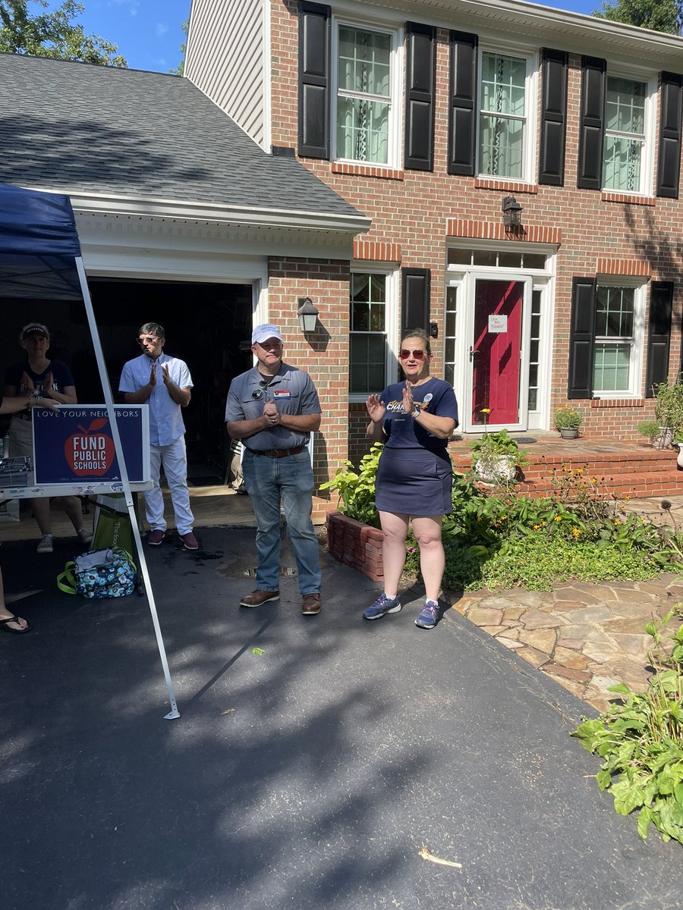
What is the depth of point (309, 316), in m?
6.891
